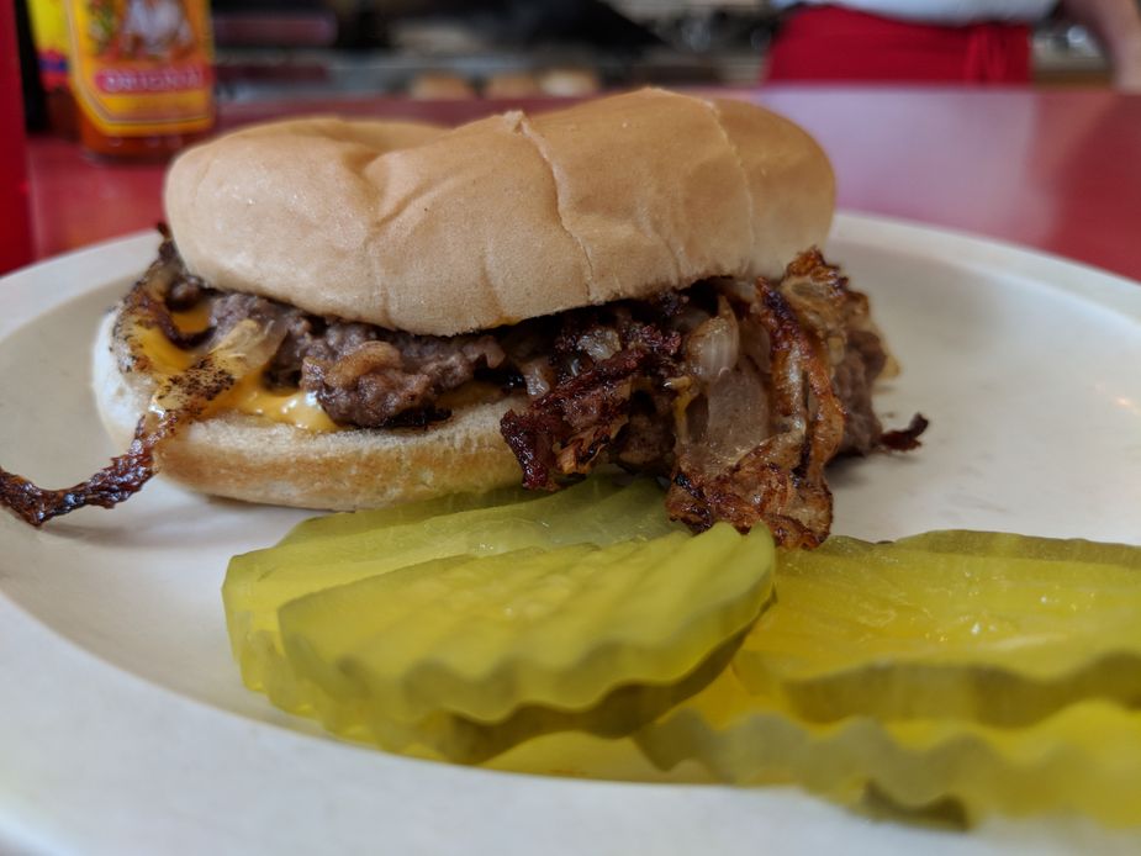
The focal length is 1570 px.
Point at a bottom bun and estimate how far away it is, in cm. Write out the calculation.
Position in the image: (312, 453)
Opposite edges: (105, 423), (519, 475)
Span in pixels = sqrt((519 - 105)^2 + (475 - 423)^2) = 417 px
Physical span: about 5.9 cm
Depth = focal length * physical span / span in pixels = 1570 * 5.9 / 417 = 22.2 cm
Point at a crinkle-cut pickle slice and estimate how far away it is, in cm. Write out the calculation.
Position in the image: (528, 624)
Opposite edges: (288, 658), (769, 587)
Span in pixels = sqrt((769 - 288)^2 + (658 - 587)^2) = 486 px
Physical span: about 5.1 cm
Depth = focal length * physical span / span in pixels = 1570 * 5.1 / 486 = 16.5 cm
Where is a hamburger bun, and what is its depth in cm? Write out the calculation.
Position in the image: (460, 258)
Opposite edges: (95, 386), (811, 139)
Span in pixels = sqrt((811 - 95)^2 + (386 - 139)^2) = 757 px
Physical span: about 10.7 cm
Depth = focal length * physical span / span in pixels = 1570 * 10.7 / 757 = 22.2 cm
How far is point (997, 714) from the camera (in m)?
0.156
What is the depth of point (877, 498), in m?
0.229
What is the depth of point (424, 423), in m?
0.220
